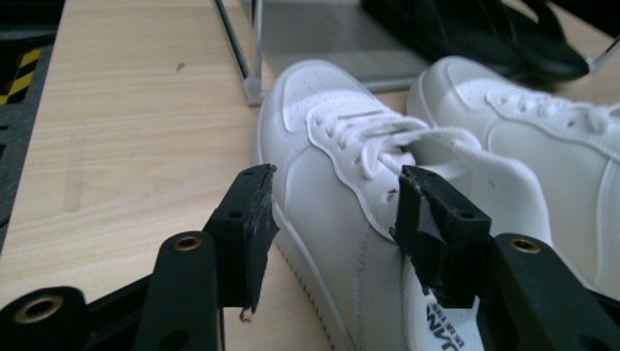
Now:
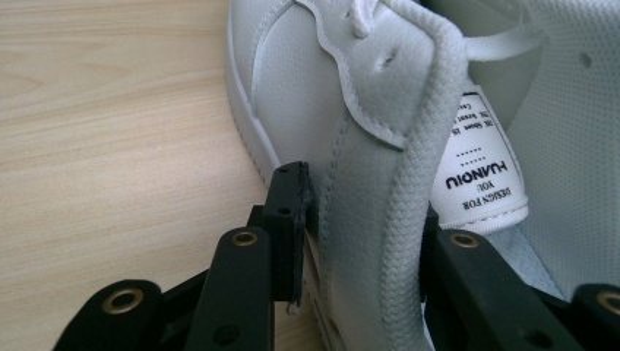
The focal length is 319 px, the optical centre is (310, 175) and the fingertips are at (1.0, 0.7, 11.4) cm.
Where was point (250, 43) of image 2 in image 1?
[282, 169]
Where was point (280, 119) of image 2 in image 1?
[310, 225]
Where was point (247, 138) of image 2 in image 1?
[281, 238]
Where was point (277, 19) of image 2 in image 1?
[300, 155]
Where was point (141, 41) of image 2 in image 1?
[191, 159]
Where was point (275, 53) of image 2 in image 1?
[302, 178]
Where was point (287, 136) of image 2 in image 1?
[319, 240]
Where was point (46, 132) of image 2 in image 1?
[122, 230]
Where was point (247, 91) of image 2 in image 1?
[280, 202]
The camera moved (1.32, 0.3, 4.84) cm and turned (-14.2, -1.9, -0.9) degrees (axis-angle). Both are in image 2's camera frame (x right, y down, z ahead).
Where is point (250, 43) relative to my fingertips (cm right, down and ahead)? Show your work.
Same point in image 1: (282, 169)
Lens distortion: small
With the camera's turn undone = (282, 169) rotated by (14.2, 1.9, 0.9) degrees = (293, 88)
Shift in y = 88 - 43 = 45 px
Pixels from centre = 88 - 175 = -87 px
Depth = (focal length * move down - pixels from centre * move ahead) / shift = (319 * 0.3 - (-87) * 4.84) / 45 = (95.7 - (-421.08)) / 45 = 516.78 / 45 = 11.5 cm
Right of the camera = (x - centre x) * depth / focal length = (250 - 310) * 11.5 / 319 = -2.2 cm
Down from the camera = (y - centre y) * depth / focal length = (43 - 175) * 11.5 / 319 = -4.8 cm
From the fingertips = (right, down, depth) - fingertips = (-2.2, -4.8, 11.5) - (1.0, 0.7, 11.4) = (-3.2, -5.5, 0.1) cm
Between the fingers? no
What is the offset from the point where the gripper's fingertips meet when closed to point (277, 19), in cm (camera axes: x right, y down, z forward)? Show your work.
Same point in image 1: (300, 155)
Lens distortion: small
With the camera's turn undone = (300, 155) rotated by (14.2, 1.9, 0.9) degrees = (311, 73)
Shift in y = 73 - 19 = 54 px
Pixels from centre = 73 - 175 = -102 px
Depth = (focal length * move down - pixels from centre * move ahead) / shift = (319 * 0.3 - (-102) * 4.84) / 54 = (95.7 - (-493.68)) / 54 = 589.38 / 54 = 10.9 cm
Right of the camera = (x - centre x) * depth / focal length = (277 - 310) * 10.9 / 319 = -1.1 cm
Down from the camera = (y - centre y) * depth / focal length = (19 - 175) * 10.9 / 319 = -5.3 cm
From the fingertips = (right, down, depth) - fingertips = (-1.1, -5.3, 10.9) - (1.0, 0.7, 11.4) = (-2.1, -6.0, -0.5) cm
Between the fingers? no
